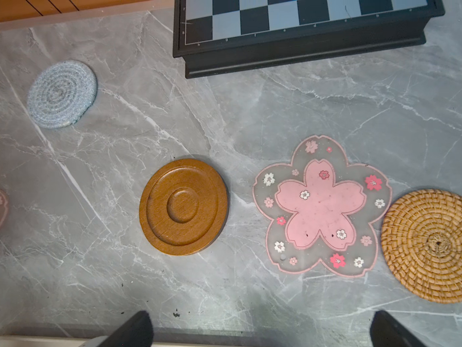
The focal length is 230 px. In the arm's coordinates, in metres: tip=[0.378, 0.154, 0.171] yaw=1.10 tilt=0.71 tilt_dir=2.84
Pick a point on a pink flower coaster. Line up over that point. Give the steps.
Pink flower coaster: at (324, 198)
Spot straight below the gripper: (279, 278)
Error right in the image ~ 0.054 m
Error up in the image ~ 0.083 m
Image right, in the arm's axes = (cos(yaw), sin(yaw)) = (cos(1.10), sin(1.10)) = (0.454, 0.891)
Image up, in the arm's axes = (-sin(yaw), cos(yaw)) = (-0.891, 0.454)
Move = error right * image right + error up * image up = 0.054 * (0.454, 0.891) + 0.083 * (-0.891, 0.454) = (-0.049, 0.086) m
Goal = tip + move = (0.378, 0.154) + (-0.049, 0.086) = (0.329, 0.240) m
Length of the move = sqrt((-0.049)**2 + 0.086**2) = 0.099 m
Lined up to begin with (within 0.02 m)? 0.099 >= 0.02, so no
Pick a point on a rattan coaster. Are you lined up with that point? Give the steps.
Rattan coaster: at (438, 239)
Spot straight below the gripper: (279, 278)
Error right in the image ~ 0.165 m
Error up in the image ~ 0.037 m
Image right, in the arm's axes = (cos(yaw), sin(yaw)) = (cos(1.10), sin(1.10)) = (0.454, 0.891)
Image up, in the arm's axes = (-sin(yaw), cos(yaw)) = (-0.891, 0.454)
Move = error right * image right + error up * image up = 0.165 * (0.454, 0.891) + 0.037 * (-0.891, 0.454) = (0.042, 0.164) m
Goal = tip + move = (0.378, 0.154) + (0.042, 0.164) = (0.420, 0.318) m
Length of the move = sqrt(0.042**2 + 0.164**2) = 0.169 m
Lined up (within 0.02 m)? 0.169 >= 0.02, so no
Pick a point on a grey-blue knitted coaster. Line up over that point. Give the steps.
Grey-blue knitted coaster: at (62, 92)
Spot straight below the gripper: (279, 278)
Error right in the image ~ -0.310 m
Error up in the image ~ 0.242 m
Image right, in the arm's axes = (cos(yaw), sin(yaw)) = (cos(1.10), sin(1.10)) = (0.454, 0.891)
Image up, in the arm's axes = (-sin(yaw), cos(yaw)) = (-0.891, 0.454)
Move = error right * image right + error up * image up = -0.310 * (0.454, 0.891) + 0.242 * (-0.891, 0.454) = (-0.356, -0.166) m
Goal = tip + move = (0.378, 0.154) + (-0.356, -0.166) = (0.022, -0.012) m
Length of the move = sqrt((-0.356)**2 + (-0.166)**2) = 0.393 m
Lined up to begin with (within 0.02 m)? 0.393 >= 0.02, so no
